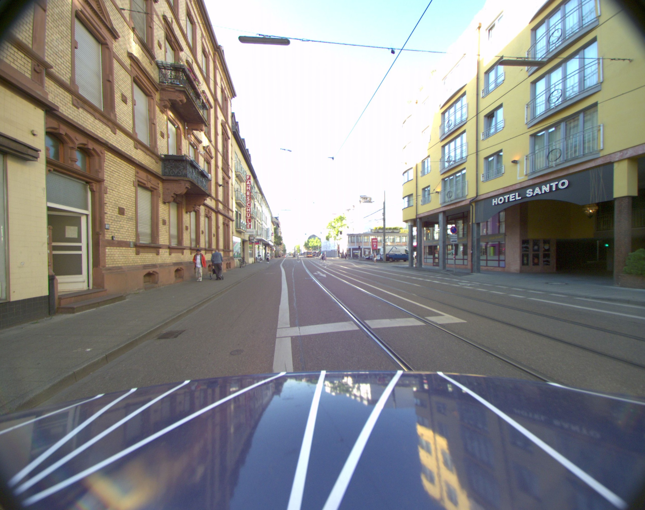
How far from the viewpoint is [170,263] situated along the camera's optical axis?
33.8 ft

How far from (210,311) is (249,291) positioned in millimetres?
3318

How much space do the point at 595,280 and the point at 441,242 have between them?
8.91 meters

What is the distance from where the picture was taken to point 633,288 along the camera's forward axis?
8.45m

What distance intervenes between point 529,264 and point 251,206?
1208 inches

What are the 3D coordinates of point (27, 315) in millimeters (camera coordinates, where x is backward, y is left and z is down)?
(-4476, 5845, 1140)

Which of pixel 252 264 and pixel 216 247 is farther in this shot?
pixel 252 264

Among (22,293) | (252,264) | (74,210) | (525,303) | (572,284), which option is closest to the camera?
(22,293)

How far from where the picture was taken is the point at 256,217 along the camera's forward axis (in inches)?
1328

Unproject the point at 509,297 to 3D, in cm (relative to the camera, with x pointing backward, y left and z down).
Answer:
(-835, -685, 148)

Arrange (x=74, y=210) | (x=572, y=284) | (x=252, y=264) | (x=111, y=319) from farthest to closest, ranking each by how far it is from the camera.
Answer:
(x=252, y=264) → (x=572, y=284) → (x=74, y=210) → (x=111, y=319)

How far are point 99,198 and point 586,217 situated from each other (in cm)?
2202

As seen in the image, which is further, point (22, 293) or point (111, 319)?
point (111, 319)

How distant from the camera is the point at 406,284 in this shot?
38.9 ft

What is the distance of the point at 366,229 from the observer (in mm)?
63909

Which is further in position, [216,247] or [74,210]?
[216,247]

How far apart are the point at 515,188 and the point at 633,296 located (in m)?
7.18

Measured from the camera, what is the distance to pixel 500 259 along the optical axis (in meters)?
16.9

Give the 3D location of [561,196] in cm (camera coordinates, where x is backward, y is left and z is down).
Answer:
(-1061, -1113, -285)

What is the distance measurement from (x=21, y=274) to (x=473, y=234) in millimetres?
19928

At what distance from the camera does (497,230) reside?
1717cm

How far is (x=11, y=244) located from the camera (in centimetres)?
426

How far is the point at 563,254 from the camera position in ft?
69.0
